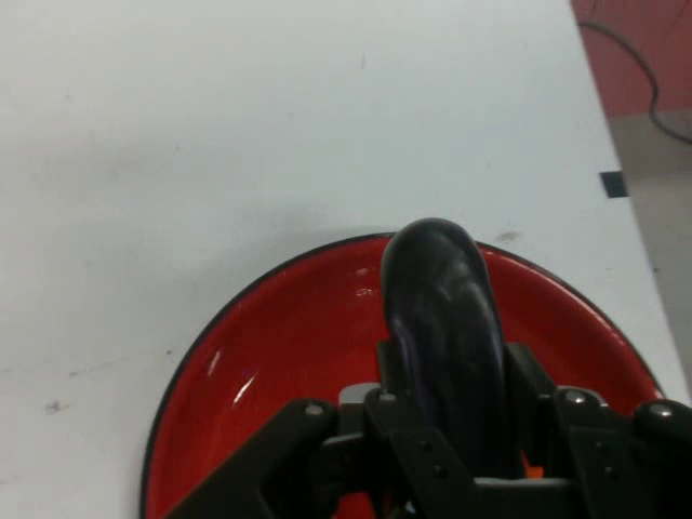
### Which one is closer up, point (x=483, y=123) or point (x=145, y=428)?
point (x=145, y=428)

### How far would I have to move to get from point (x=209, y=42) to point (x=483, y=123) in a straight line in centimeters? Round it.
19

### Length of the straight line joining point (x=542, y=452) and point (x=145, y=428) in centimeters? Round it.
24

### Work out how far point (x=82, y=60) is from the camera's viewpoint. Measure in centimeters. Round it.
42

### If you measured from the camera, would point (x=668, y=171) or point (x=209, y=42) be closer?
point (x=209, y=42)

